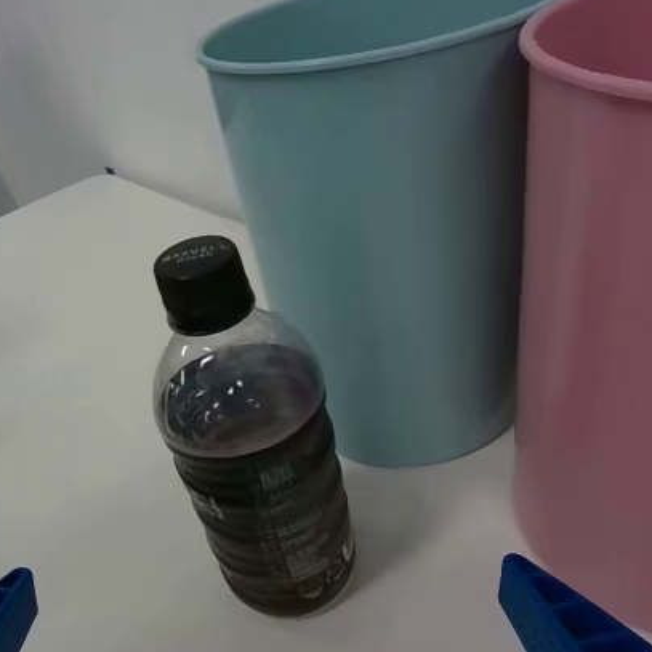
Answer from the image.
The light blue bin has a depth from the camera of 258 millimetres.
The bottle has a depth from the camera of 226 millimetres.
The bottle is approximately 63 millimetres in width.
